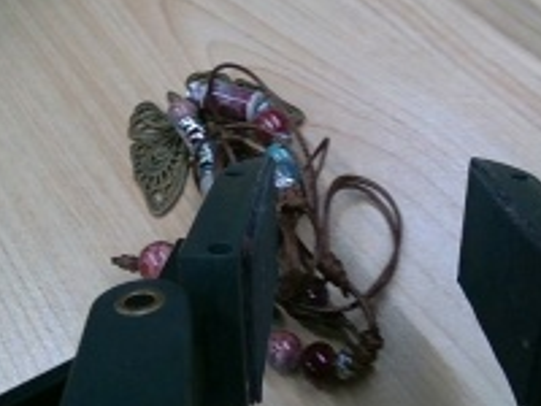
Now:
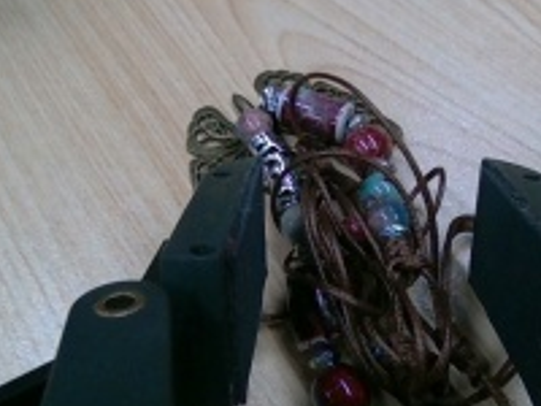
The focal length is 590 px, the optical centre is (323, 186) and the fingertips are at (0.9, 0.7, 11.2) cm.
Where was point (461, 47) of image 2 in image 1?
[356, 49]
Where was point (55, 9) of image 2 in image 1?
[17, 27]
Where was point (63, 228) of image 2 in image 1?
[23, 202]
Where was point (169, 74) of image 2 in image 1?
[115, 78]
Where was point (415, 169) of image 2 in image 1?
[304, 139]
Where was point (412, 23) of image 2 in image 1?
[318, 31]
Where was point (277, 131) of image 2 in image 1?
[201, 116]
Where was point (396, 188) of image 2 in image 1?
[290, 153]
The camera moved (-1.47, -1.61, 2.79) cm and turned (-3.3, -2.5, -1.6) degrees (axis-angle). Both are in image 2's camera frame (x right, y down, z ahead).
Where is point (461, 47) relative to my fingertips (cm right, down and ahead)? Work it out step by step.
Same point in image 1: (356, 49)
Lens distortion: small
Without the rotation = (356, 49) rotated by (3.3, 2.5, 1.6) degrees = (387, 13)
Disparity in x = 387 - 461 = -74 px
Pixels from centre = 387 - 323 = 64 px
Depth = (focal length * move right - pixels from centre * move ahead) / disparity = (590 * (-1.47) - 64 * 2.79) / (-74) = (-867.3 - 178.56) / (-74) = -1045.86 / (-74) = 14.1 cm
Right of the camera = (x - centre x) * depth / focal length = (461 - 323) * 14.1 / 590 = 3.3 cm
Down from the camera = (y - centre y) * depth / focal length = (47 - 186) * 14.1 / 590 = -3.3 cm
From the fingertips = (right, down, depth) - fingertips = (3.3, -3.3, 14.1) - (0.9, 0.7, 11.2) = (2.4, -4.0, 2.9) cm
If I closed now, would that point be between the fingertips? no
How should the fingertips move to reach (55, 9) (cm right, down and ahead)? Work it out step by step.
Same point in image 1: (17, 27)
Lens distortion: small
Without the rotation = (17, 27) rotated by (3.3, 2.5, 1.6) degrees = (49, -14)
Disparity in y = -14 - 9 = -23 px
Pixels from centre = -14 - 186 = -200 px
Depth = (focal length * move down - pixels from centre * move ahead) / disparity = (590 * (-1.61) - (-200) * 2.79) / (-23) = (-949.9 - (-558)) / (-23) = -391.9 / (-23) = 17.0 cm
Right of the camera = (x - centre x) * depth / focal length = (55 - 323) * 17.0 / 590 = -7.7 cm
Down from the camera = (y - centre y) * depth / focal length = (9 - 186) * 17.0 / 590 = -5.1 cm
From the fingertips = (right, down, depth) - fingertips = (-7.7, -5.1, 17.0) - (0.9, 0.7, 11.2) = (-8.6, -5.8, 5.8) cm
If I closed now, would that point be between the fingertips? no
